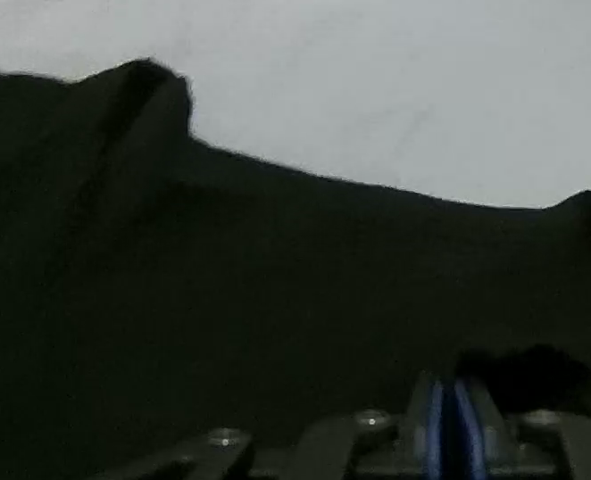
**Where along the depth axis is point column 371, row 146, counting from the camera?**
23.3 centimetres.

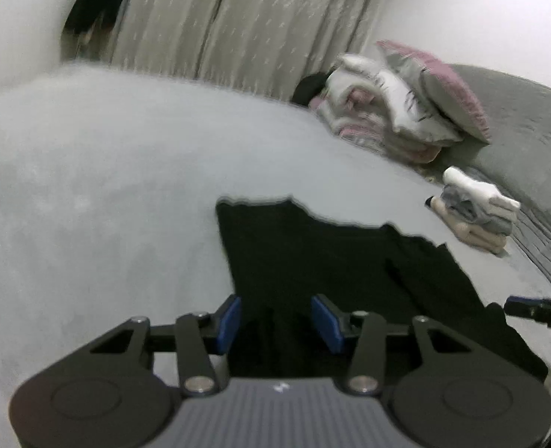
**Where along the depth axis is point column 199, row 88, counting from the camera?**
111.0 centimetres.

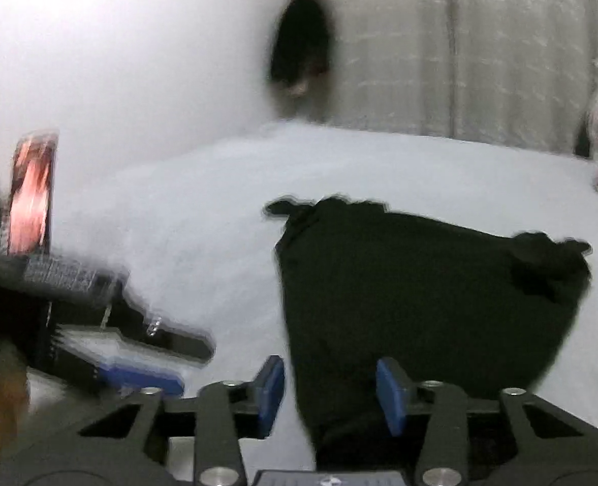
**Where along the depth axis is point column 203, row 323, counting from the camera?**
32.2 centimetres.

